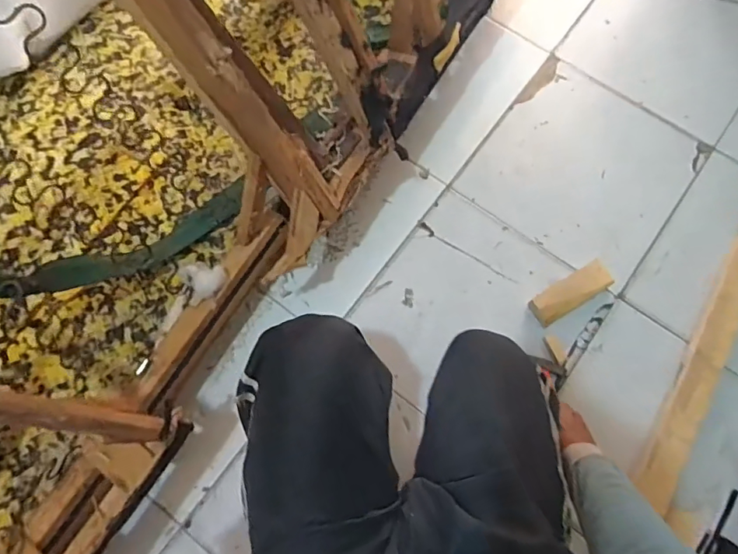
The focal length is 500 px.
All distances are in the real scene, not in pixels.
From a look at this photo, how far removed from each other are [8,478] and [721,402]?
1.140 m

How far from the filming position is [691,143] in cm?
96.7

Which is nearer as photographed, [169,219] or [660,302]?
[169,219]

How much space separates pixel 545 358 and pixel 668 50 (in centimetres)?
73.1

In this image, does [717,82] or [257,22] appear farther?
[717,82]

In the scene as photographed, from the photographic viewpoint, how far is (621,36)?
1.068 m

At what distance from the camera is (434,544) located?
54.4 cm

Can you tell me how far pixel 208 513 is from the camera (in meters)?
0.867

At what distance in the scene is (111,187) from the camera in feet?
2.731

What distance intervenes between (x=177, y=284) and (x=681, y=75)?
1092 millimetres

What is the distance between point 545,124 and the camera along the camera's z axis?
3.329ft

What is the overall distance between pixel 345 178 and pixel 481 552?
1.805 ft

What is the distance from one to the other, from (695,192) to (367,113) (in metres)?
0.662

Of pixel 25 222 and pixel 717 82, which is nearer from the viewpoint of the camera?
pixel 25 222

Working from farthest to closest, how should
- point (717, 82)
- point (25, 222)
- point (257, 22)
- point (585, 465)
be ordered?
1. point (717, 82)
2. point (257, 22)
3. point (25, 222)
4. point (585, 465)

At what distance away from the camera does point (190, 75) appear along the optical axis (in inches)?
21.95

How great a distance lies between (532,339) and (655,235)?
0.316m

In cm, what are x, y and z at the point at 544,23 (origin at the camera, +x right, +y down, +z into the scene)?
(39.0, -56.1, 108.6)

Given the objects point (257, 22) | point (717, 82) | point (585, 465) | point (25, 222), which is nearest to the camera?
point (585, 465)

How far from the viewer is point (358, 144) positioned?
821mm

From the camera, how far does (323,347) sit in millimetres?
574

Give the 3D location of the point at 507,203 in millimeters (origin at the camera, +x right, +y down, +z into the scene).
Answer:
(278, -147, 987)

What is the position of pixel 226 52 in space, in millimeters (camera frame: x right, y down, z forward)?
(-149, -237, 539)
